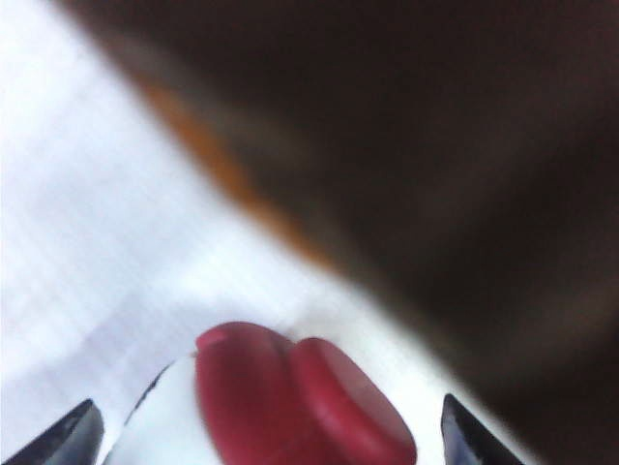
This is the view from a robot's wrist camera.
Depth estimate for the red cap at (291, 401), please. Report lengths in centimeters. Roughly is fine. Number only.
Answer:
9
